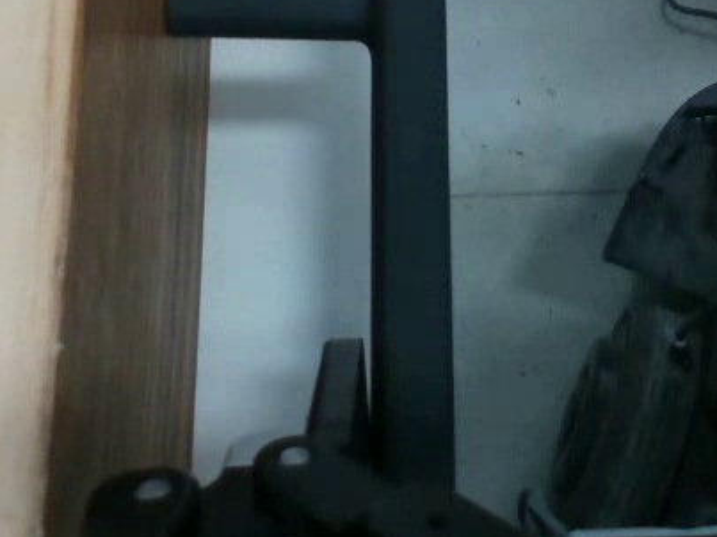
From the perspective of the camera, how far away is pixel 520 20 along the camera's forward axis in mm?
852

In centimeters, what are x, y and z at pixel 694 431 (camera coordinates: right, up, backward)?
(20.0, -9.7, -63.4)

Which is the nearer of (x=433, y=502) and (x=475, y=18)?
(x=433, y=502)

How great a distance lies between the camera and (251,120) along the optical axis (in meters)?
0.273

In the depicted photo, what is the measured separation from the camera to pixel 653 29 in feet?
2.803

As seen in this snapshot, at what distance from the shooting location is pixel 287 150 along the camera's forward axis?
271 millimetres

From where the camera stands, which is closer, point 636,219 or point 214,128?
point 214,128

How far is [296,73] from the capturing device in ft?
0.906

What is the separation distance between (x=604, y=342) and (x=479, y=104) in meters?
0.231

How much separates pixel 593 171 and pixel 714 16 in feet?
0.558

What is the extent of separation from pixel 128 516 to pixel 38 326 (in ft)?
0.077

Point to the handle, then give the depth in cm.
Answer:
[413, 164], 18.5 cm

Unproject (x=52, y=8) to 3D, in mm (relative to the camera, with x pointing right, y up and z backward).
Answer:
(-34, 29, -122)

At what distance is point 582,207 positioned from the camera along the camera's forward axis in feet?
2.688

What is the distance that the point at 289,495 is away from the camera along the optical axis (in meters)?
0.127

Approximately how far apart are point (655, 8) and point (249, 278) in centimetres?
68.7

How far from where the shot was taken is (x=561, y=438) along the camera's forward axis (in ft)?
2.387
